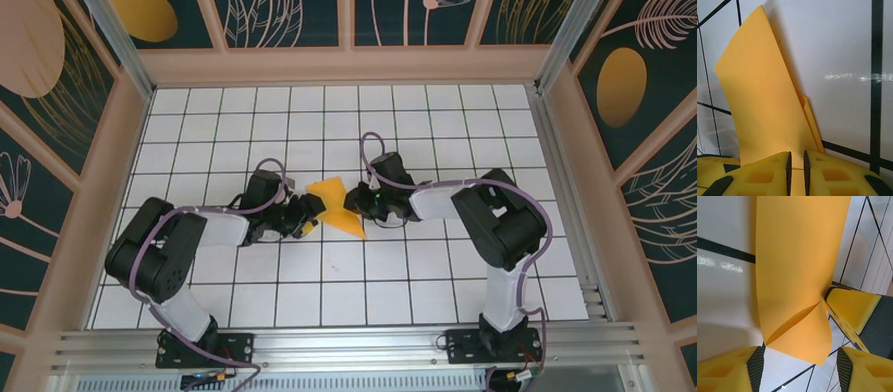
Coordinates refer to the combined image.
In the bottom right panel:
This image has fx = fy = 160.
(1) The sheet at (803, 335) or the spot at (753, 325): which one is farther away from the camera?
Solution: The more distant is the sheet at (803, 335).
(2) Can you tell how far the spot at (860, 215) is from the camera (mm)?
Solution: Close to 174 mm.
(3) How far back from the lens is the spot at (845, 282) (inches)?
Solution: Roughly 7.7 in from the viewpoint.
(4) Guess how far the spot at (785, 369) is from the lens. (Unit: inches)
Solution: Roughly 5.5 in.
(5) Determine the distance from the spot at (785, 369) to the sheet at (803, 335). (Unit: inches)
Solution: Around 1.3 in, point to point.
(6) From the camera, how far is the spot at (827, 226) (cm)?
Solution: About 11.9 cm from the camera.
